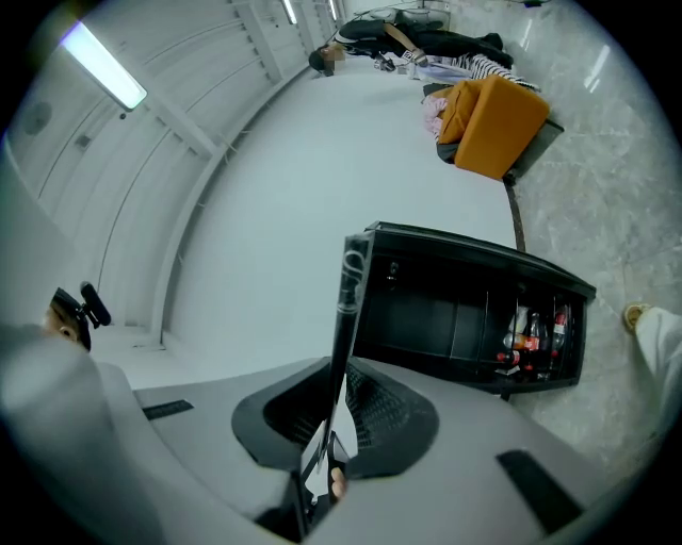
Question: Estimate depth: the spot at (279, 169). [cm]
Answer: 113.4 centimetres

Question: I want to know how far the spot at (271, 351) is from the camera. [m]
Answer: 0.841 metres

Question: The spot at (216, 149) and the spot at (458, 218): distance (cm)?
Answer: 214.0 centimetres

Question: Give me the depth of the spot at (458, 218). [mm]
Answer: 807 millimetres

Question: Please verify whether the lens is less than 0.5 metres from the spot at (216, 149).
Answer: no

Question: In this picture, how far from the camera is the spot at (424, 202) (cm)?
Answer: 86.4 centimetres

